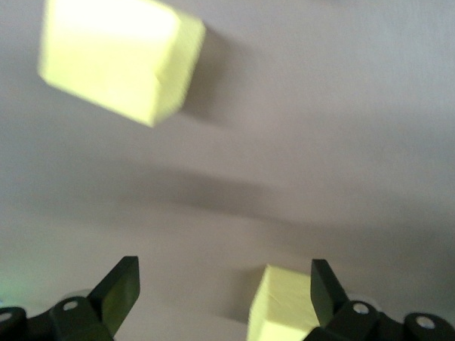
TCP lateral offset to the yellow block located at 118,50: left 0.053 metres
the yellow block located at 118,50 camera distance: 0.146 metres
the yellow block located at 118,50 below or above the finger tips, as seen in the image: above
